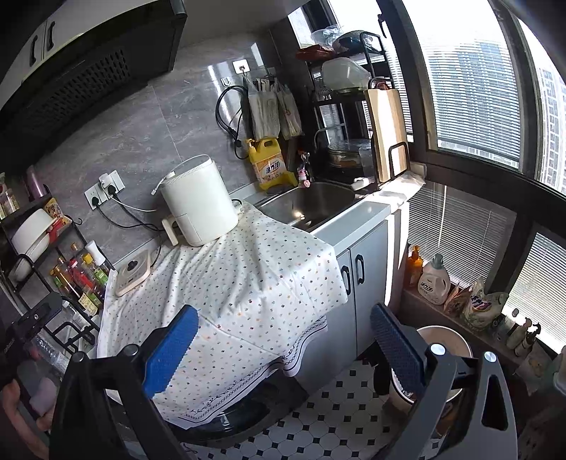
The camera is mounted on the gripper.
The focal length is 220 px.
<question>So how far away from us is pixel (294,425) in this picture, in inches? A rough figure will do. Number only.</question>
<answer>34</answer>
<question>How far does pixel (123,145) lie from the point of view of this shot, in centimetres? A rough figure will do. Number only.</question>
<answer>62</answer>
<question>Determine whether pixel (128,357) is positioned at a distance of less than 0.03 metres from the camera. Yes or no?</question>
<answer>No.</answer>
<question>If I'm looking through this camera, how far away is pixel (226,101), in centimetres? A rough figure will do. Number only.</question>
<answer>76</answer>
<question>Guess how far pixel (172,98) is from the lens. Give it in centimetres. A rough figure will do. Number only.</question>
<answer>65</answer>
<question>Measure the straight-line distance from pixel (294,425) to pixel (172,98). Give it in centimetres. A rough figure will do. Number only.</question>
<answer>165</answer>
